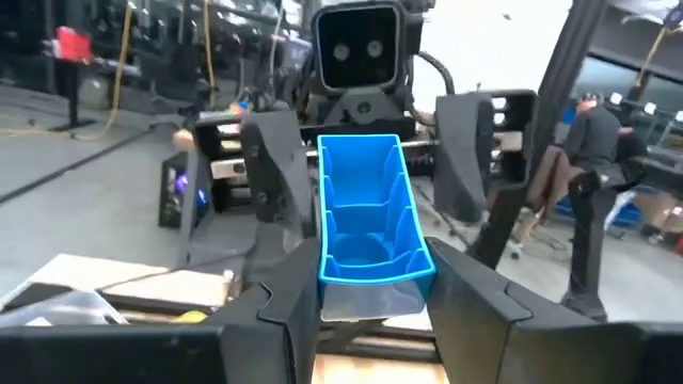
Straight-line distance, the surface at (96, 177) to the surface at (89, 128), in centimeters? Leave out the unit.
144.3
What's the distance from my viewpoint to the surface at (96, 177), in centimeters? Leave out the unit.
284.0
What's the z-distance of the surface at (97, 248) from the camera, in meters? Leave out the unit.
2.026
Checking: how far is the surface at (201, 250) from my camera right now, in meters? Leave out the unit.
1.899
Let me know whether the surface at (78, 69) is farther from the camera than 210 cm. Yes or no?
yes
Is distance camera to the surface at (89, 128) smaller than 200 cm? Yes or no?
no
